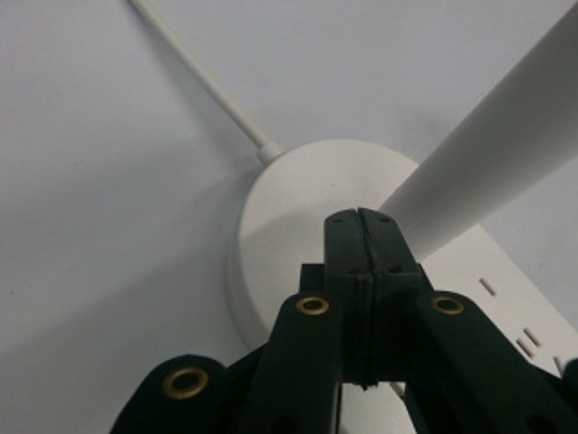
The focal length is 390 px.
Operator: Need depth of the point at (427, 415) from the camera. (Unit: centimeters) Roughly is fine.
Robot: 6
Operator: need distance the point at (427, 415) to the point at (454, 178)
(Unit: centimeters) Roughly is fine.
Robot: 5
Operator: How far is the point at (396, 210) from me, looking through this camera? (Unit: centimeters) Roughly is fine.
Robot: 9
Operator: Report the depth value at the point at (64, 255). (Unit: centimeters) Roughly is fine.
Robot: 14
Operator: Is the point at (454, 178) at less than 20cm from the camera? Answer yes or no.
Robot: Yes.
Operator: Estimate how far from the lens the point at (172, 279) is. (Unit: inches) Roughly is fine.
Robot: 6
